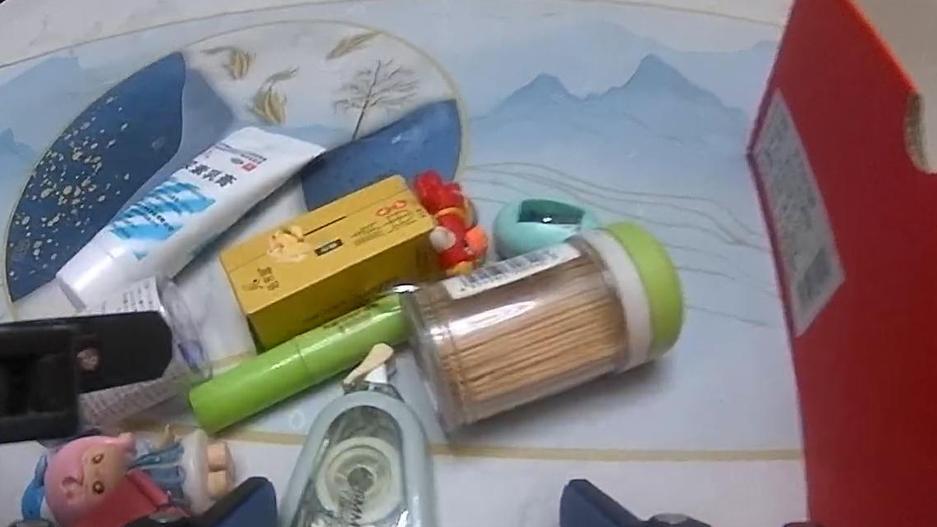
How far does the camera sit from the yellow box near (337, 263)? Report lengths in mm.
200
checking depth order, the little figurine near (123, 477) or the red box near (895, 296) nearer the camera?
red box
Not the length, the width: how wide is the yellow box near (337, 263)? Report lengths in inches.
1.5
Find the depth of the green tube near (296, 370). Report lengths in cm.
20.1
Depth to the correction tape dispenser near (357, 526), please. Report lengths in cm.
17.3
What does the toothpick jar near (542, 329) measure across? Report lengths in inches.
1.7
